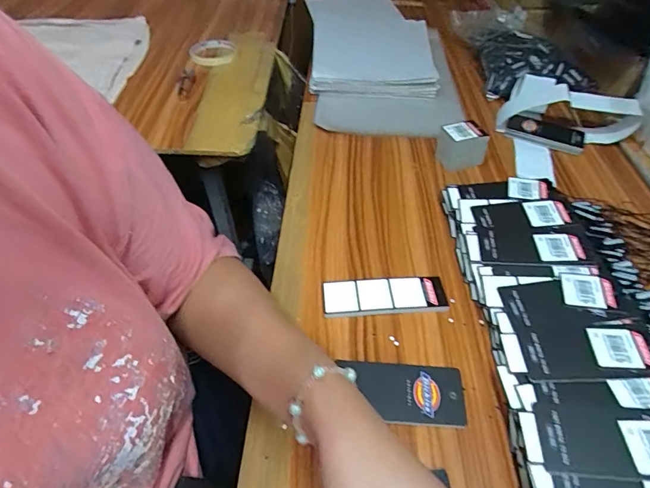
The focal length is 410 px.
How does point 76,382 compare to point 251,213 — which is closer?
point 76,382

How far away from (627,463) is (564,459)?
4.0cm

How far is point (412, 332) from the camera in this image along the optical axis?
376mm

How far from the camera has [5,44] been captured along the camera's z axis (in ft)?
0.567

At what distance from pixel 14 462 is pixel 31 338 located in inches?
2.02

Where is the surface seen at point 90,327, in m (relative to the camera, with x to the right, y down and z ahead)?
(-0.120, 0.043, 0.215)

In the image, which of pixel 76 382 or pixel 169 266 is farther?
pixel 169 266

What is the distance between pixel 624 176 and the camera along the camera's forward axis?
0.546 m

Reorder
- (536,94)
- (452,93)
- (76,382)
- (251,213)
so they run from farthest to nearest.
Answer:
(251,213)
(452,93)
(536,94)
(76,382)

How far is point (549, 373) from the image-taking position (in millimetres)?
316

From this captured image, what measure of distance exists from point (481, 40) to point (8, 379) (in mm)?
839

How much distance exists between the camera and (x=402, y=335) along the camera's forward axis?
1.228ft

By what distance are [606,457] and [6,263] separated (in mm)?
370

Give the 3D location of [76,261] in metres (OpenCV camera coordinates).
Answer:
(-0.122, 0.009, 0.205)

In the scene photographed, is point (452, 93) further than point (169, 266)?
Yes

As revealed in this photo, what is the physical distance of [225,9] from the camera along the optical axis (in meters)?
1.012

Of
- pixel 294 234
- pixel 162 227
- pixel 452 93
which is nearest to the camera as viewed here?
pixel 162 227

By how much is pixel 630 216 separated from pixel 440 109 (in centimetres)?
31.5

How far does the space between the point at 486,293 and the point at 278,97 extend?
26.64 inches

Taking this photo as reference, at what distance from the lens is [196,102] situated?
2.118ft

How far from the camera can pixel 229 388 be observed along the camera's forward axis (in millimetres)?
419

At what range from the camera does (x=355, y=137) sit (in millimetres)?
585

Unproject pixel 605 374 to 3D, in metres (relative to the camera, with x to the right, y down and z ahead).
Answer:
(0.221, 0.103, 0.311)
